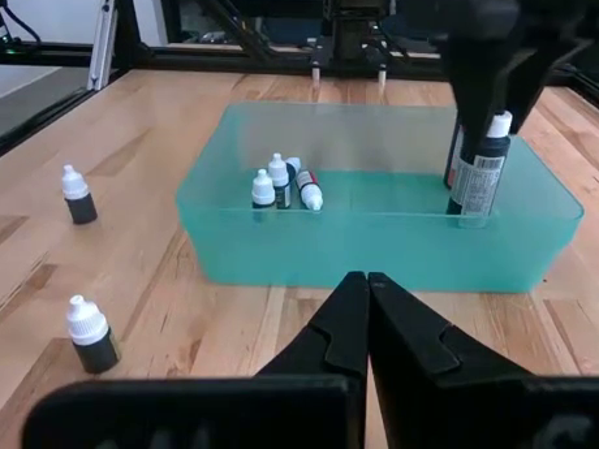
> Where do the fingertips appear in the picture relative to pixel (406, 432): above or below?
above
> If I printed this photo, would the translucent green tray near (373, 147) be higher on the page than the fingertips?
yes
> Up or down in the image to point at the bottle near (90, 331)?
down
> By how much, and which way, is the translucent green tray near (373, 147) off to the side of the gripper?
3.2cm right
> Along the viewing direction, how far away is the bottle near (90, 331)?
21.8cm
